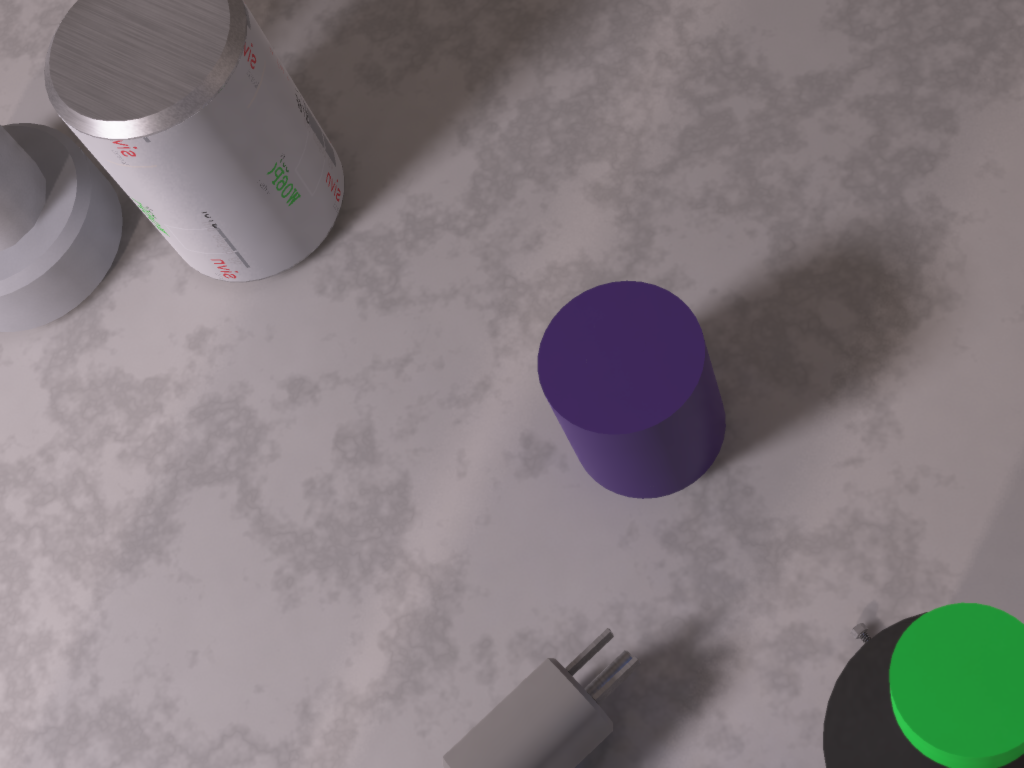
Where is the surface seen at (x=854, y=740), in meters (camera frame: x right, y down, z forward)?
(0.075, 0.078, 0.344)

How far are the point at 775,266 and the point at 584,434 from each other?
0.114 metres

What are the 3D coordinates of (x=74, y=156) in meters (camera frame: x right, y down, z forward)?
(-0.172, -0.089, 0.620)

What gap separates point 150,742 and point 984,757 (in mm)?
334

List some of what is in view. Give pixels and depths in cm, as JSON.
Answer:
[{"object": "cylinder", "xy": [633, 388], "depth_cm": 49.6}]

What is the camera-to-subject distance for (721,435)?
539mm

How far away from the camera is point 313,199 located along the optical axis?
59.5 centimetres

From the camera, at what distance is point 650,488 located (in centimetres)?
53.2

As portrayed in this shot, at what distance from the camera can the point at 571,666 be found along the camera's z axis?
495 millimetres

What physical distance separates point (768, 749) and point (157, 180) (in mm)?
279

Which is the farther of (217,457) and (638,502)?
(217,457)

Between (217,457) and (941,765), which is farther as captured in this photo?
(217,457)

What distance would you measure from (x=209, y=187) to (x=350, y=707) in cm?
18.6

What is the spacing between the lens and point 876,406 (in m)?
0.535

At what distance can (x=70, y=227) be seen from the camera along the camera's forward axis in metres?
0.606

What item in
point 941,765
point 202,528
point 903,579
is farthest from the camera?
point 202,528

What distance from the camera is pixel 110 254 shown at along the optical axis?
2.065 ft

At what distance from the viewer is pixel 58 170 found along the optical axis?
2.026 ft
